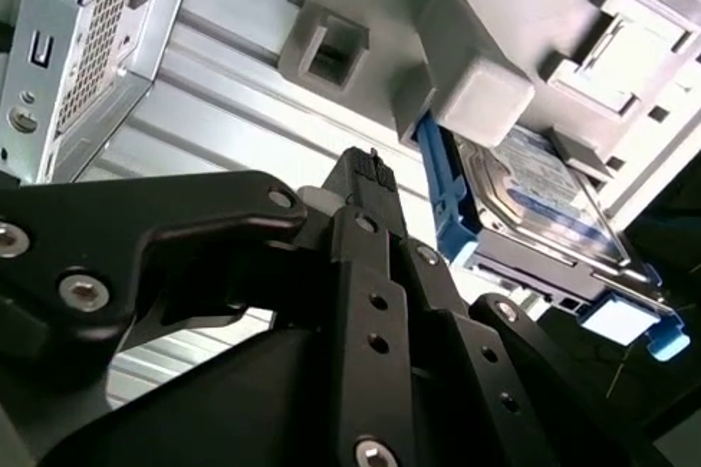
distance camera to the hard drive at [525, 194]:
0.264 m.
